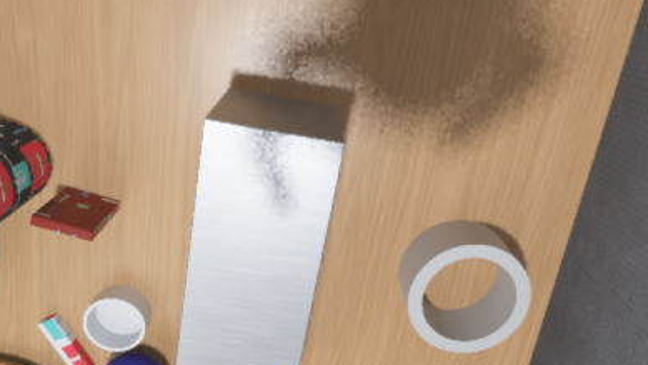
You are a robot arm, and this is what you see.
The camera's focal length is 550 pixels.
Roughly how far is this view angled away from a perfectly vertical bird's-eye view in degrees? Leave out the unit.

19

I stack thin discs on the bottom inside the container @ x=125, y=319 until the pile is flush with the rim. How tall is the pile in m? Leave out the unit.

0.021

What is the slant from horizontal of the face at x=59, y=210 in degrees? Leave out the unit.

90

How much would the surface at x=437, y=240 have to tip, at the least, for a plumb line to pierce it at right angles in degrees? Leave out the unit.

90

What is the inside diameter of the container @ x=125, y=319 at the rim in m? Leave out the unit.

0.046

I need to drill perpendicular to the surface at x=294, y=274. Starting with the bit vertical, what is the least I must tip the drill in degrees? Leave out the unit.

0

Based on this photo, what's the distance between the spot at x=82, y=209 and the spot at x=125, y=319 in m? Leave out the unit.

0.120

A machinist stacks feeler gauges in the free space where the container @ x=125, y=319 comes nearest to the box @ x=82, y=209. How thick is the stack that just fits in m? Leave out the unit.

0.070

